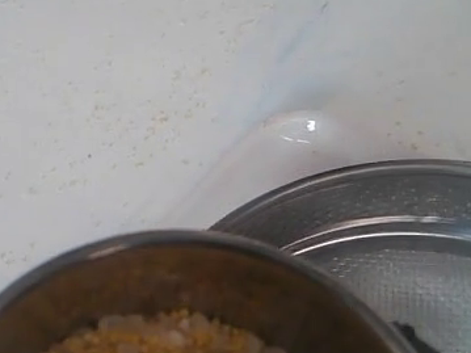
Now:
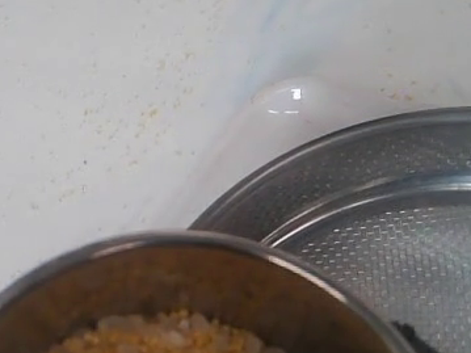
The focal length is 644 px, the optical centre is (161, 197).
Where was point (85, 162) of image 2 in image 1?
[90, 155]
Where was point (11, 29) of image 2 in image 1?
[26, 14]
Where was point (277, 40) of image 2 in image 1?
[294, 71]
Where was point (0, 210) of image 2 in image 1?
out of view
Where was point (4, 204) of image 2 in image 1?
[1, 183]
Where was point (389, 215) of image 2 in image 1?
[387, 252]
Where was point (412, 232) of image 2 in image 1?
[407, 272]
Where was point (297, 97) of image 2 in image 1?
[311, 128]
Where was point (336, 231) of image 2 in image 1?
[335, 259]
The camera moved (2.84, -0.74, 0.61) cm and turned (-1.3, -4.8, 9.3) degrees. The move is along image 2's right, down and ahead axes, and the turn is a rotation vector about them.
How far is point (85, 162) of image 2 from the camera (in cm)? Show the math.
Match in image 1: (90, 155)
Lens distortion: small
With the camera's turn undone = (90, 155) rotated by (1.3, 4.8, -9.3) degrees = (137, 148)
Parallax in x = 137 − 85 = 52 px
Pixels from centre = 137 − 161 = -24 px
Depth = (focal length × move right − pixels from centre × move ahead) / parallax = (644 × 2.84 − (-24) × 0.61) / 52 = (1828.96 − (-14.64)) / 52 = 1843.6 / 52 = 35.5 cm
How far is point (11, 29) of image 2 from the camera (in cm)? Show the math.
Match in image 1: (26, 14)
Lens distortion: small
With the camera's turn undone = (26, 14) rotated by (1.3, 4.8, -9.3) degrees = (52, 21)
Parallax in x = 52 − 11 = 41 px
Pixels from centre = 52 − 161 = -109 px
Depth = (focal length × move right − pixels from centre × move ahead) / parallax = (644 × 2.84 − (-109) × 0.61) / 41 = (1828.96 − (-66.49)) / 41 = 1895.45 / 41 = 46.2 cm
